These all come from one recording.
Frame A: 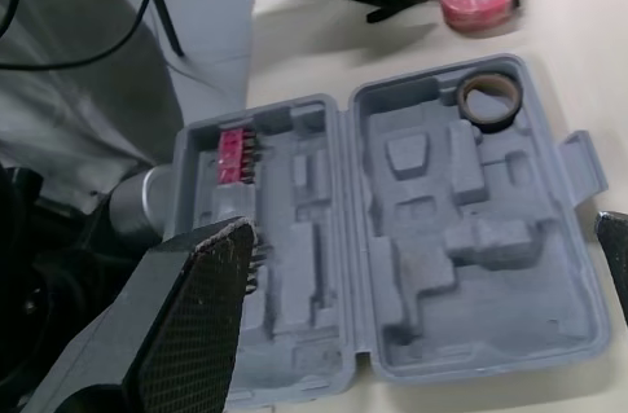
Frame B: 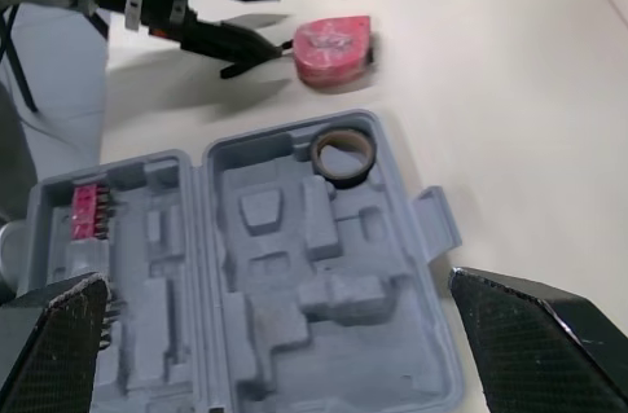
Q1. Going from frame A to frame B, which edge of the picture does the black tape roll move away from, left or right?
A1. right

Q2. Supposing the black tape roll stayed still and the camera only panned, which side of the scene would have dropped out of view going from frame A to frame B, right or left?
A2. left

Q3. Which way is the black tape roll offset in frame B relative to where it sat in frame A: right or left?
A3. left

